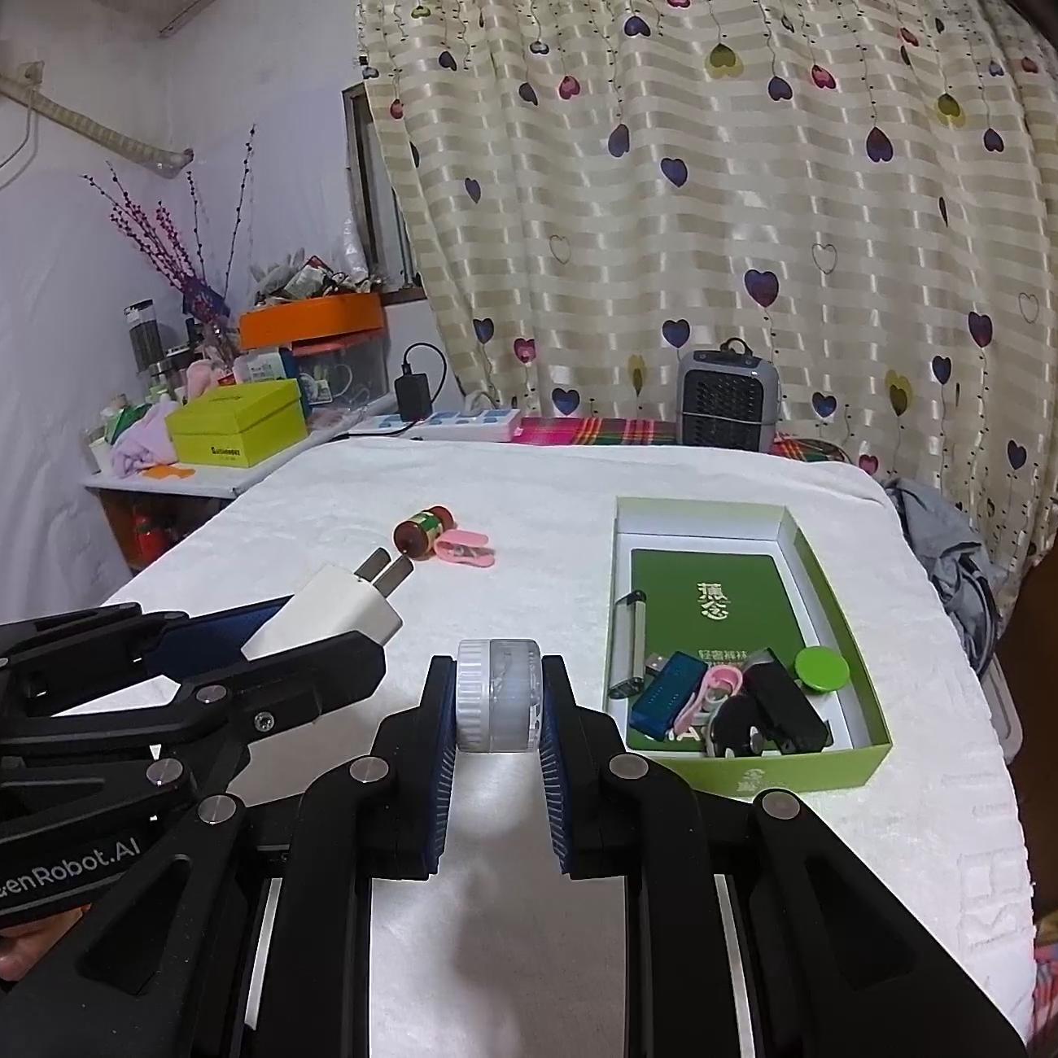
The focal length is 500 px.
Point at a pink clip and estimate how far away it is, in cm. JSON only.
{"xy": [464, 548], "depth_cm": 39.9}
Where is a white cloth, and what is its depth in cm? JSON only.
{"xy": [500, 956], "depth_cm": 15.0}
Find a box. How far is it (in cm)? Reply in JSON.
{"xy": [247, 424], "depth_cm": 71.2}
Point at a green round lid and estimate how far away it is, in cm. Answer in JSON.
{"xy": [821, 666], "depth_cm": 21.7}
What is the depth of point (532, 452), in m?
0.568
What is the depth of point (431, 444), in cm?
64.3
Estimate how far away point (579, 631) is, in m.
0.317
